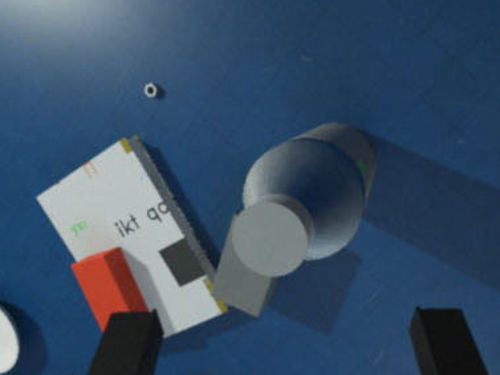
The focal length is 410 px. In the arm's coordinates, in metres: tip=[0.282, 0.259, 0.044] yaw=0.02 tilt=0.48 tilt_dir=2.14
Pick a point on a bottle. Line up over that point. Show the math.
Bottle: at (316, 186)
Where the gripper would land: (331, 227)
Offset right in the picture ≈ -0.008 m
Offset up in the picture ≈ 0.019 m
Picture right, in the arm's axes = (cos(yaw), sin(yaw)) = (cos(0.02), sin(0.02)) = (1.000, 0.020)
Picture up, in the arm's axes = (-sin(yaw), cos(yaw)) = (-0.020, 1.000)
Move = offset right * picture right + offset up * picture up = -0.008 * (1.000, 0.020) + 0.019 * (-0.020, 1.000) = (-0.008, 0.019) m
Target = tip + move = (0.282, 0.259) + (-0.008, 0.019) = (0.274, 0.278) m
Length of the move = sqrt((-0.008)^2 + 0.019^2) = 0.021 m
Lined up already (within 0.02 m)? 0.021 >= 0.02, so no
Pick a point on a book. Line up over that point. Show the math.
Book: at (141, 228)
Where the gripper would land: (331, 227)
Offset right in the picture ≈ -0.190 m
Offset up in the picture ≈ -0.058 m
Picture right, in the arm's axes = (cos(yaw), sin(yaw)) = (cos(0.02), sin(0.02)) = (1.000, 0.020)
Picture up, in the arm's axes = (-sin(yaw), cos(yaw)) = (-0.020, 1.000)
Move = offset right * picture right + offset up * picture up = -0.190 * (1.000, 0.020) + (-0.058) * (-0.020, 1.000) = (-0.189, -0.062) m
Target = tip + move = (0.282, 0.259) + (-0.189, -0.062) = (0.093, 0.197) m
Length of the move = sqrt((-0.189)^2 + (-0.062)^2) = 0.199 m
Lined up already (within 0.02 m)? 0.199 >= 0.02, so no
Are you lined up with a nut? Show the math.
Nut: at (155, 90)
Where the gripper would land: (331, 227)
Offset right in the picture ≈ -0.171 m
Offset up in the picture ≈ 0.060 m
Picture right, in the arm's axes = (cos(yaw), sin(yaw)) = (cos(0.02), sin(0.02)) = (1.000, 0.020)
Picture up, in the arm's axes = (-sin(yaw), cos(yaw)) = (-0.020, 1.000)
Move = offset right * picture right + offset up * picture up = -0.171 * (1.000, 0.020) + 0.060 * (-0.020, 1.000) = (-0.172, 0.057) m
Target = tip + move = (0.282, 0.259) + (-0.172, 0.057) = (0.110, 0.316) m
Length of the move = sqrt((-0.172)^2 + 0.057^2) = 0.181 m
Lined up (within 0.02 m)? 0.181 >= 0.02, so no
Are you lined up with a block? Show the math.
Block: at (240, 281)
Where the gripper would land: (331, 227)
Offset right in the picture ≈ -0.089 m
Offset up in the picture ≈ -0.088 m
Picture right, in the arm's axes = (cos(yaw), sin(yaw)) = (cos(0.02), sin(0.02)) = (1.000, 0.020)
Picture up, in the arm's axes = (-sin(yaw), cos(yaw)) = (-0.020, 1.000)
Move = offset right * picture right + offset up * picture up = -0.089 * (1.000, 0.020) + (-0.088) * (-0.020, 1.000) = (-0.087, -0.090) m
Target = tip + move = (0.282, 0.259) + (-0.087, -0.090) = (0.195, 0.169) m
Length of the move = sqrt((-0.087)^2 + (-0.090)^2) = 0.125 m
Lined up (within 0.02 m)? 0.125 >= 0.02, so no
